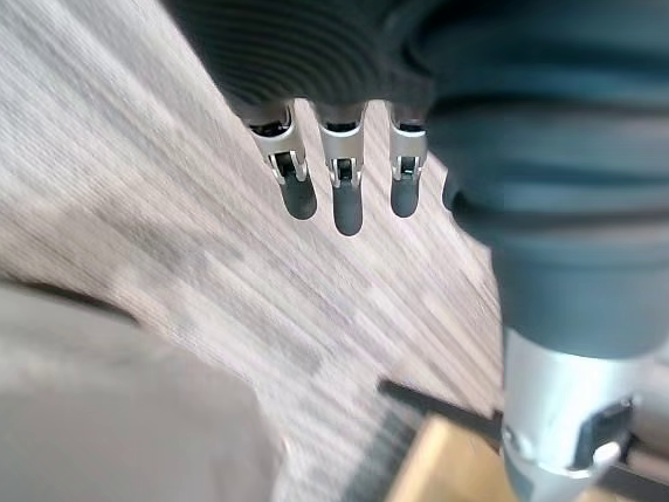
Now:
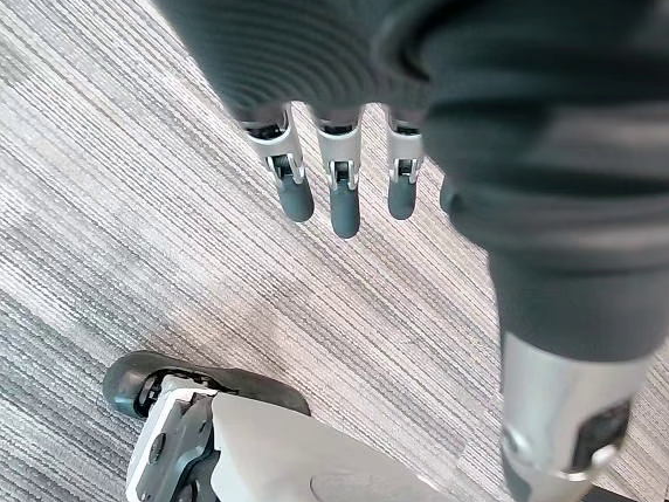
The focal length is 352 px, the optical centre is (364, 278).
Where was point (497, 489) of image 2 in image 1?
[351, 405]
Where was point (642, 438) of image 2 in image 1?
[478, 357]
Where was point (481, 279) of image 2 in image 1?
hidden
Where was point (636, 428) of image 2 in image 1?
[474, 349]
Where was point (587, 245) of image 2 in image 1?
on the gripper
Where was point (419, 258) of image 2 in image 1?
hidden
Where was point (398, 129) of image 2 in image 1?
on the gripper
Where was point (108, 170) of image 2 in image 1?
out of view
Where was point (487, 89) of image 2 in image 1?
on the gripper
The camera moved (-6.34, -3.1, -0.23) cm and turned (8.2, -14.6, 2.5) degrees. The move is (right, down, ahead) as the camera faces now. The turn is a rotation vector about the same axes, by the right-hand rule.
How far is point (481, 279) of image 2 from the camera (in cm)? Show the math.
In image 1: hidden, so can't triangulate
Estimated depth ≈ 49.9 cm
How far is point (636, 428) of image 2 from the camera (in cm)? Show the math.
In image 1: (474, 349)
Lens distortion: small
With the camera's turn undone = (474, 349) rotated by (-8.2, 14.6, -2.5) degrees = (596, 409)
Disparity in x = 596 − 636 = -40 px
Pixels from centre = 596 − 364 = 232 px
Depth = (focal length × move right − pixels from centre × move ahead) ÷ disparity = (352 × (-6.34) − 232 × (-0.23)) ÷ (-40) = (-2231.68 − (-53.36)) ÷ (-40) = -2178.32 ÷ (-40) = 54.5 cm
